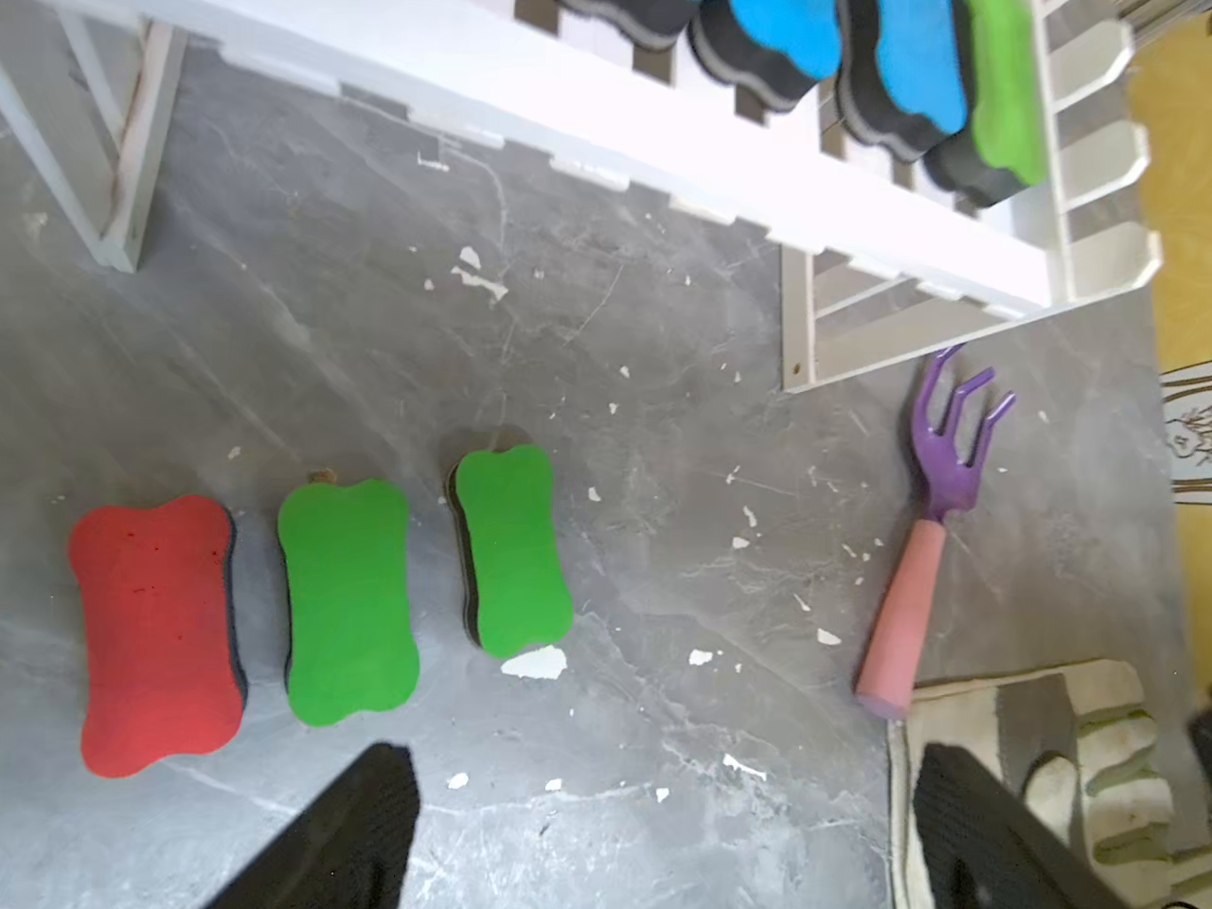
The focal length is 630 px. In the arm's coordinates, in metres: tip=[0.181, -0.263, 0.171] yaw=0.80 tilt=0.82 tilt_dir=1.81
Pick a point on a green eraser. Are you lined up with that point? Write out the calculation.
Green eraser: at (351, 669)
Spot straight below the gripper: (434, 650)
Error right in the image: about -0.030 m
Error up in the image: about -0.001 m
Image right, in the arm's axes = (cos(yaw), sin(yaw)) = (cos(0.80), sin(0.80)) = (0.697, 0.717)
Image up, in the arm's axes = (-sin(yaw), cos(yaw)) = (-0.717, 0.697)
Move = error right * image right + error up * image up = -0.030 * (0.697, 0.717) + (-0.001) * (-0.717, 0.697) = (-0.020, -0.022) m
Goal = tip + move = (0.181, -0.263) + (-0.020, -0.022) = (0.161, -0.285) m
Length of the move = sqrt((-0.020)^2 + (-0.022)^2) = 0.030 m
Lined up (within 0.02 m)? 0.030 >= 0.02, so no
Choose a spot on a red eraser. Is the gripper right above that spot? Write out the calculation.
Red eraser: at (150, 560)
Spot straight below the gripper: (434, 650)
Error right in the image: about -0.087 m
Error up in the image: about 0.032 m
Image right, in the arm's axes = (cos(yaw), sin(yaw)) = (cos(0.80), sin(0.80)) = (0.697, 0.717)
Image up, in the arm's axes = (-sin(yaw), cos(yaw)) = (-0.717, 0.697)
Move = error right * image right + error up * image up = -0.087 * (0.697, 0.717) + 0.032 * (-0.717, 0.697) = (-0.084, -0.040) m
Goal = tip + move = (0.181, -0.263) + (-0.084, -0.040) = (0.097, -0.303) m
Length of the move = sqrt((-0.084)^2 + (-0.040)^2) = 0.093 m
Lined up (within 0.02 m)? 0.093 >= 0.02, so no
